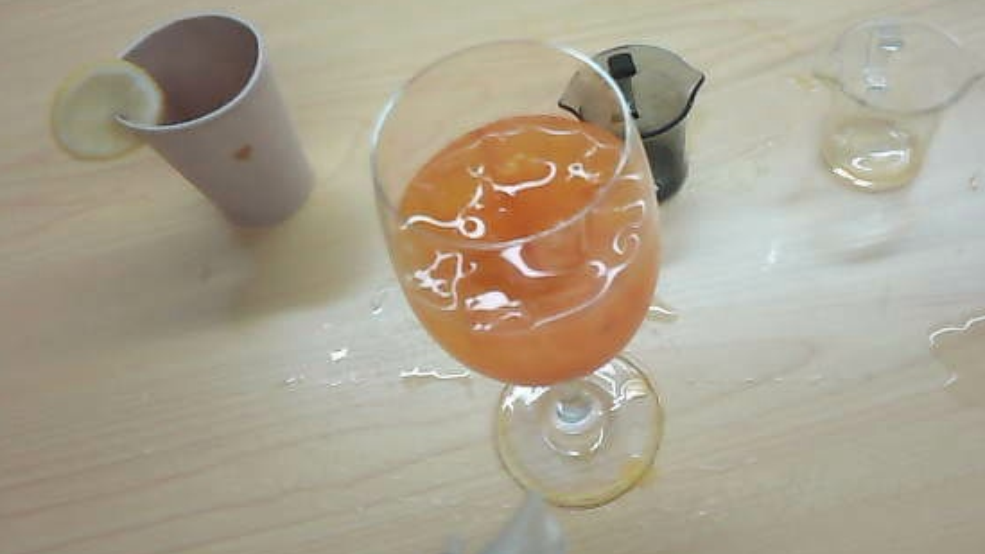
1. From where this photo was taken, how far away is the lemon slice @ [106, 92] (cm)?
36.3 centimetres
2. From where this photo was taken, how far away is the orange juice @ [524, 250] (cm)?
19.7 centimetres
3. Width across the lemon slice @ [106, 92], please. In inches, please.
1.9 inches
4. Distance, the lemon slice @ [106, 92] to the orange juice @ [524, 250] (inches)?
10.3 inches
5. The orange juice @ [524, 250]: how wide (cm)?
7.2 centimetres
